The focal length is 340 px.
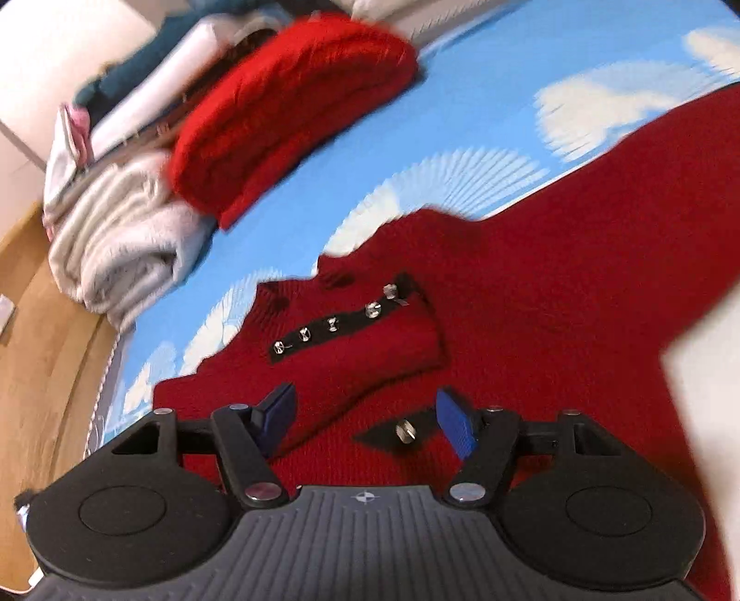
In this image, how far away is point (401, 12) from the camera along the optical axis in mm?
796

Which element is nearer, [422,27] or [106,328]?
[422,27]

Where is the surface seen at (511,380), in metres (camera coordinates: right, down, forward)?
(0.088, 0.042, 0.191)

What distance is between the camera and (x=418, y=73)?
0.606 m

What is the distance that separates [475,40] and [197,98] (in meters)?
0.625

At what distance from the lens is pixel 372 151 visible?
512mm

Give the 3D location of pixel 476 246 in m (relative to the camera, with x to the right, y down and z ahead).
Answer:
(0.087, -0.049, 0.258)

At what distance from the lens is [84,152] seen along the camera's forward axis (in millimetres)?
659

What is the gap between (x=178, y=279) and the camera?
0.789m

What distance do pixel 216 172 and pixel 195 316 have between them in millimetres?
310

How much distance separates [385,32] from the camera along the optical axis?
1.691ft

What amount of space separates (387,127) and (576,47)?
35.0cm

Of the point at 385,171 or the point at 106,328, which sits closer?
the point at 385,171

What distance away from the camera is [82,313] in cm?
91.0

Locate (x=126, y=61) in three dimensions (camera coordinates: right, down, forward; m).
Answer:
(-0.659, -0.686, 0.600)

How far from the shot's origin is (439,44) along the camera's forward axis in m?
0.642

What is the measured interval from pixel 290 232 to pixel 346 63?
1.110 ft

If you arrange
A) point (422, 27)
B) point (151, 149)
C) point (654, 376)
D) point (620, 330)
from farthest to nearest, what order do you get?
1. point (422, 27)
2. point (151, 149)
3. point (620, 330)
4. point (654, 376)

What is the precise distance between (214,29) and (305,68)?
0.909ft

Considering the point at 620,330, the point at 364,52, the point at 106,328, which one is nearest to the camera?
the point at 620,330

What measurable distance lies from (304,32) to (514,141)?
1.634 feet

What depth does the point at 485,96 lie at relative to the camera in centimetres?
39.7
